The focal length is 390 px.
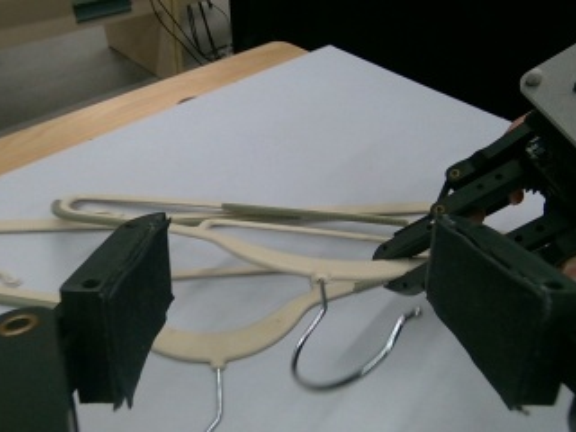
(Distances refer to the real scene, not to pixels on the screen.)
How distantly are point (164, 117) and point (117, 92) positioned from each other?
1371 millimetres

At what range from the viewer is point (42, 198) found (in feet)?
1.051

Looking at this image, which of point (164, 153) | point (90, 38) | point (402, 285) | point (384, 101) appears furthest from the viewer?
point (90, 38)

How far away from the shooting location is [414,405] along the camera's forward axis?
23.8cm

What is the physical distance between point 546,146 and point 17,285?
33.7 centimetres

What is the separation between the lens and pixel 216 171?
1.216ft

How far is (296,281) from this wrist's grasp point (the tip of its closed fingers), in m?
0.183

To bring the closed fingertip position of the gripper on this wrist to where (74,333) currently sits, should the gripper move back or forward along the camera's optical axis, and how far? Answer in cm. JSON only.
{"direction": "back", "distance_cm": 4.8}

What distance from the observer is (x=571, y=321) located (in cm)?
6.9

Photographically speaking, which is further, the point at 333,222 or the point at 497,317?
the point at 333,222

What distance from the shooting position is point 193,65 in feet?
5.697

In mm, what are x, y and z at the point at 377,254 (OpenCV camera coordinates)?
(53, 23, 241)

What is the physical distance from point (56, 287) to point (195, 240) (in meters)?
0.105

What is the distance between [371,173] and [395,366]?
0.643ft

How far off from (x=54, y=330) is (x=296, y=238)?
0.264 m

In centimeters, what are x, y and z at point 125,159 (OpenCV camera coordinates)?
(-15.9, -5.5, 36.9)

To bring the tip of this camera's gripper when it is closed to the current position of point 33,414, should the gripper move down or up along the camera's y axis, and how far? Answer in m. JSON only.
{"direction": "down", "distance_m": 0.018}

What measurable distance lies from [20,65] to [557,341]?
7.087 feet

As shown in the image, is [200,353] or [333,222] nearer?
[200,353]

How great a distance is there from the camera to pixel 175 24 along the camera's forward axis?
152.3 centimetres

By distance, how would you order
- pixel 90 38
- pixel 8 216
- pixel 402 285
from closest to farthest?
pixel 402 285 → pixel 8 216 → pixel 90 38

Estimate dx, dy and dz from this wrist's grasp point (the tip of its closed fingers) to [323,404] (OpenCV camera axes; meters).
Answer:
(0.020, 0.104, 0.119)

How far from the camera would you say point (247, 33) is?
1.428 m

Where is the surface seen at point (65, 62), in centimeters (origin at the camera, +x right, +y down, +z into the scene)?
(-103.8, -72.0, 173.9)

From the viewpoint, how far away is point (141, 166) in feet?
1.196

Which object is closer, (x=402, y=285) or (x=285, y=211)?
(x=402, y=285)

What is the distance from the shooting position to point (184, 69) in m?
1.688
